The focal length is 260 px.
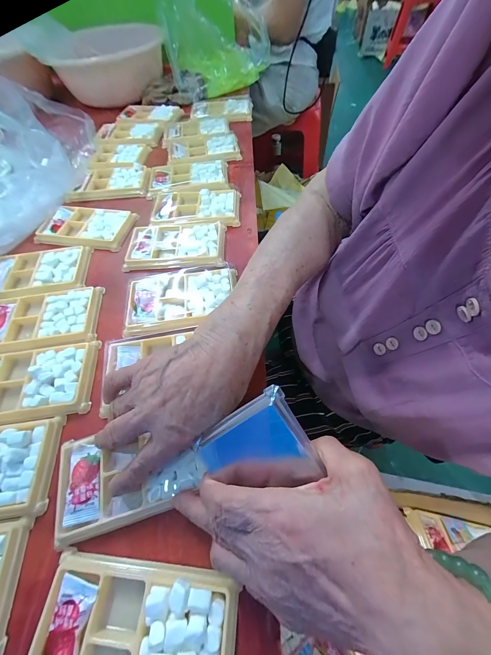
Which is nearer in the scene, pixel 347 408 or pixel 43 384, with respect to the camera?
pixel 43 384

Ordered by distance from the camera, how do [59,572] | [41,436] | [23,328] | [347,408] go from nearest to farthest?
[59,572] < [41,436] < [23,328] < [347,408]

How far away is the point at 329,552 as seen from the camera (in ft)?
0.42

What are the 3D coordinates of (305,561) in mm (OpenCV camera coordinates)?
(30, 118, 131)

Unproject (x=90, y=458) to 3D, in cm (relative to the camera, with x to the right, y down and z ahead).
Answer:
(-13.6, 11.5, 22.9)

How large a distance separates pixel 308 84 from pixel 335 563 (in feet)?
4.38

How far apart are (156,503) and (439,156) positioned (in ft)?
1.06

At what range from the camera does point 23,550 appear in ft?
0.67

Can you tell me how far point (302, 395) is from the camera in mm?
426

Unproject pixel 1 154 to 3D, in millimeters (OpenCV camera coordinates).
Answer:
(-452, -319, 482)

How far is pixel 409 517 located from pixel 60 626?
391 millimetres

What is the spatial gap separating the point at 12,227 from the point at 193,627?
485 mm

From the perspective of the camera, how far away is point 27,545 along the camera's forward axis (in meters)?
0.21

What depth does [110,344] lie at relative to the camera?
283 mm

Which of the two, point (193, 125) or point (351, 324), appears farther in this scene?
point (193, 125)

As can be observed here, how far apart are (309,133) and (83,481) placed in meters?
1.38

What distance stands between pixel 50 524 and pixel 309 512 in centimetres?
21.5

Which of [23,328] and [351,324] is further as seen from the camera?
[23,328]

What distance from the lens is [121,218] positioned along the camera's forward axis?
39.6 centimetres

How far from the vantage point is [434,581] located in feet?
0.39

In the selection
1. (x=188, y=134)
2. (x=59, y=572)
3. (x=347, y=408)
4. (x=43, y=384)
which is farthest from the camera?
(x=188, y=134)

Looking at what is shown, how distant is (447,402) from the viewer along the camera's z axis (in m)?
0.22

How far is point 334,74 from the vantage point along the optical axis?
4.178ft
